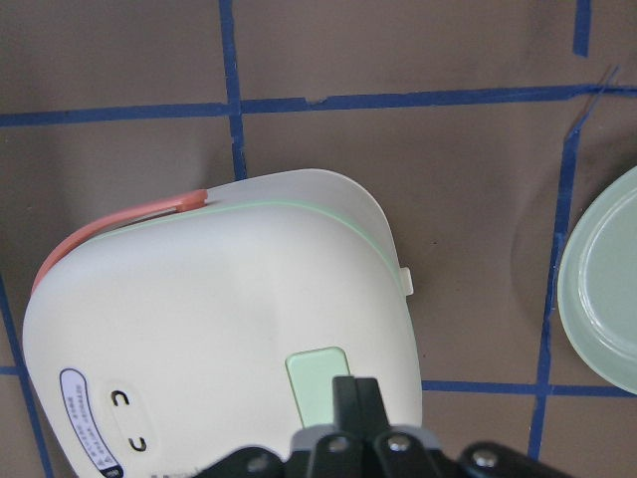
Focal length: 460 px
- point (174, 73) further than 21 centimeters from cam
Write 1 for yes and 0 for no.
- 1
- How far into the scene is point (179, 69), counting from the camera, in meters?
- 0.344 meters
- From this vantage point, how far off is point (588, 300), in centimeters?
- 34.4 centimeters
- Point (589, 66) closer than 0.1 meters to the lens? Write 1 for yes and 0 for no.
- 0
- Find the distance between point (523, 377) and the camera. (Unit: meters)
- 0.384 meters
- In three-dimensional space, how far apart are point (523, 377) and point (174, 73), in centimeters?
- 37.0 centimeters
